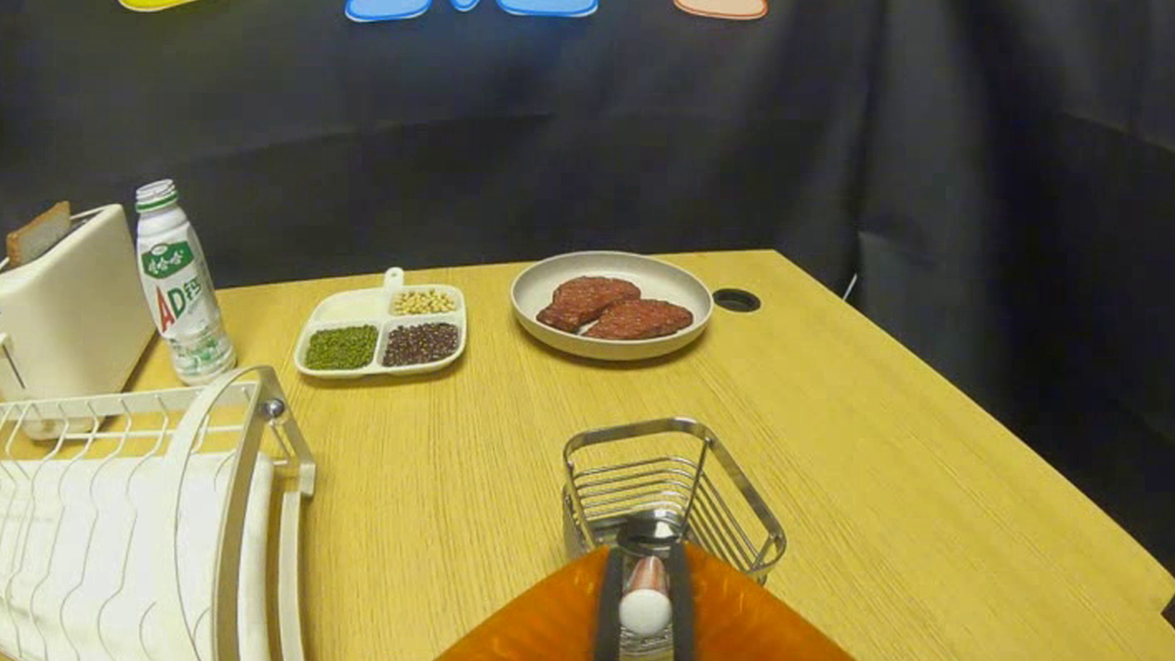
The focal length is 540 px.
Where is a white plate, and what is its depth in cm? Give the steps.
Pixel: (666, 283)
Edge pixels: (513, 305), (712, 305)
Size in the image = 712 − 513 = 199 px
Real size ≈ 10.4 cm
Distance from the camera = focal length × real size / size in the image = 540 × 10.4 / 199 = 28.2 cm
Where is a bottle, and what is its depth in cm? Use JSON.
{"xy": [201, 324], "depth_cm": 18.3}
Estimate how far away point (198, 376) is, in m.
0.188
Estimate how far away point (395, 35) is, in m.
0.296
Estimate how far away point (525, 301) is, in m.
0.276
